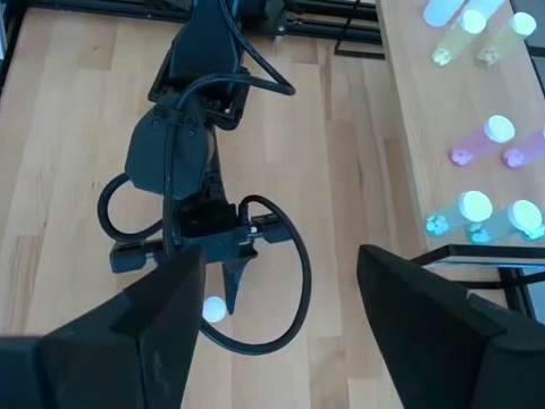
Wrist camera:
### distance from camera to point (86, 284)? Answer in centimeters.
42.9 cm

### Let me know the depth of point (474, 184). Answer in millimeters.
413 mm

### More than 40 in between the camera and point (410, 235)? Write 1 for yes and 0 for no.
0

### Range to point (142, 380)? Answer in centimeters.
6.2 cm

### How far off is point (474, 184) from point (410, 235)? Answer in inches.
5.8 in

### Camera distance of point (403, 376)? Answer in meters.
0.084 m

